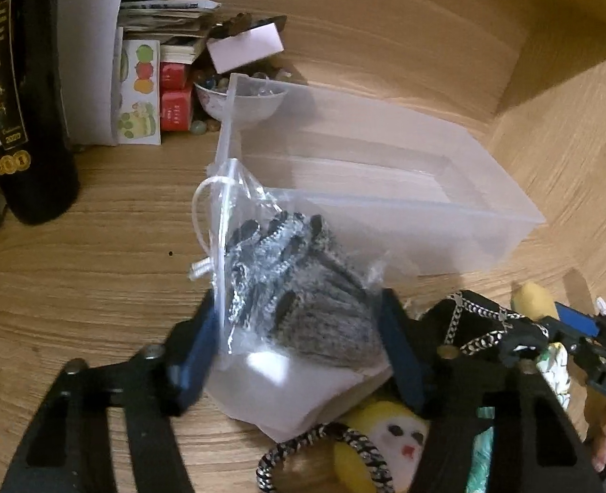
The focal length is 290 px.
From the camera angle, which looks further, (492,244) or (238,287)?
(492,244)

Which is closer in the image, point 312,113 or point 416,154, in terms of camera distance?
point 312,113

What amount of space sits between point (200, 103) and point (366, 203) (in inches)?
9.07

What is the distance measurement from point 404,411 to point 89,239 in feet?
0.70

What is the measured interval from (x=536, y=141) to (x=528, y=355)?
43.2 centimetres

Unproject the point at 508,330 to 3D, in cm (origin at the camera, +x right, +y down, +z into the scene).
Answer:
(10.8, 4.7, 12.1)

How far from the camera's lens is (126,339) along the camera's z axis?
0.13 m

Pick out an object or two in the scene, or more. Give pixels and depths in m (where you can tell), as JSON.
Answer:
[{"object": "empty translucent bin", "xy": [377, 180], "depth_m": 0.288}, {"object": "dark wine bottle", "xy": [28, 96]}, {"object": "braided band", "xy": [368, 447]}, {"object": "small bowl", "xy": [240, 100]}]

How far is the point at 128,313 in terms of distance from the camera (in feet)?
0.46

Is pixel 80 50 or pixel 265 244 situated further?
pixel 80 50

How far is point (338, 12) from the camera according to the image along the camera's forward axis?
0.27 m

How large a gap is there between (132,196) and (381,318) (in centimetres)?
19.9

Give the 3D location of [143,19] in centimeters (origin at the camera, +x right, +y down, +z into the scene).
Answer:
(-12.4, -17.2, 14.6)

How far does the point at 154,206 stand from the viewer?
19.7 cm

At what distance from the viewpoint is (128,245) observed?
169mm

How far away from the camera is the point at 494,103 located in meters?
0.41

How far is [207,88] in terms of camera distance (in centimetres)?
24.0

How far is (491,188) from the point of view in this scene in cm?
23.9
